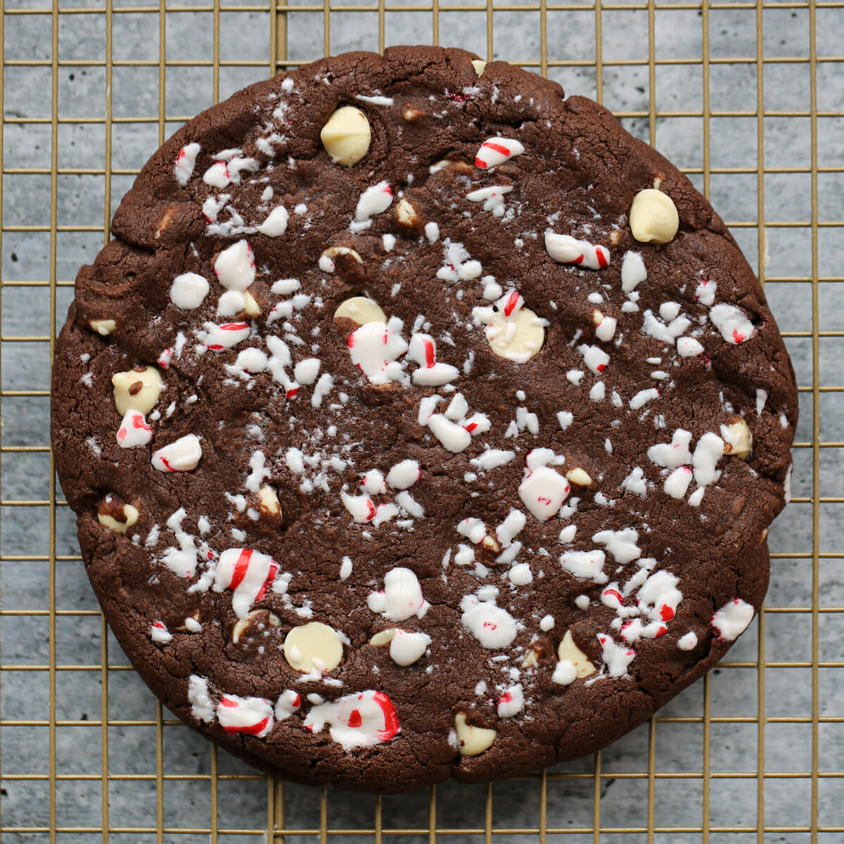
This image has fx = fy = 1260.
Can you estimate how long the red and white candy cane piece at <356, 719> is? The length of the red and white candy cane piece at <356, 719> is about 0.018 m.
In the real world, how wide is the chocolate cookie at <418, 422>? In reality, the chocolate cookie at <418, 422> is 0.143 m wide.
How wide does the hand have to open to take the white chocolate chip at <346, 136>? Edge to edge, the white chocolate chip at <346, 136> spans 0.010 m.
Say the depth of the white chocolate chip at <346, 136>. The camera depth at the white chocolate chip at <346, 136> is 0.240 m.
